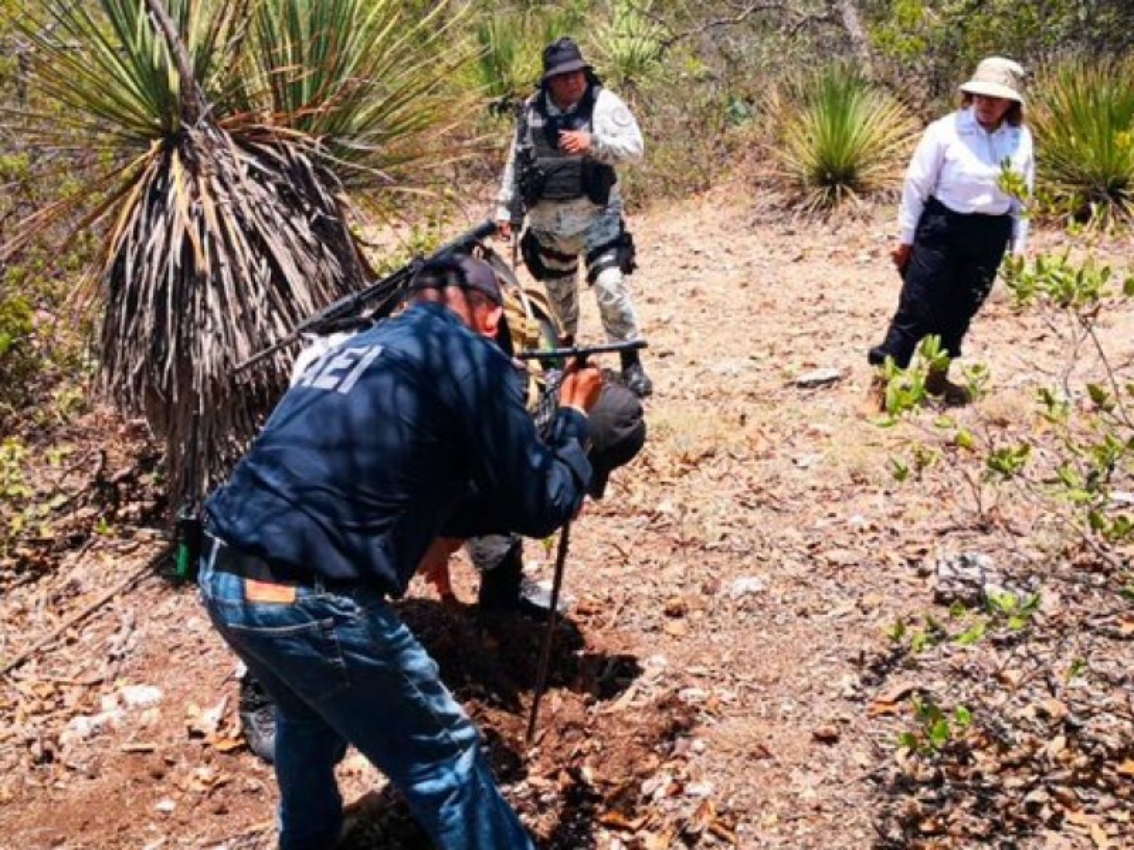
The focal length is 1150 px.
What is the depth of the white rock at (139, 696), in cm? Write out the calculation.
Endpoints: (121, 697), (162, 695)
Physical size ~ 15.0 cm
Size in the image = sqrt((162 - 121)**2 + (697 - 695)**2) = 41 px
Depth = focal length * physical size / size in the image = 1150 * 15.0 / 41 = 420.7 cm
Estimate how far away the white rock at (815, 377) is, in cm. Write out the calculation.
Endpoints: (793, 383), (842, 374)
Physical size ~ 27.1 cm
Size in the image = sqrt((842 - 793)**2 + (383 - 374)**2) = 50 px
Depth = focal length * physical size / size in the image = 1150 * 27.1 / 50 = 623.3 cm
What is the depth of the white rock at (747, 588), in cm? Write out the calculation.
Endpoints: (728, 592), (766, 584)
Physical size ~ 14.2 cm
Size in the image = sqrt((766 - 728)**2 + (592 - 584)**2) = 39 px
Depth = focal length * physical size / size in the image = 1150 * 14.2 / 39 = 418.7 cm
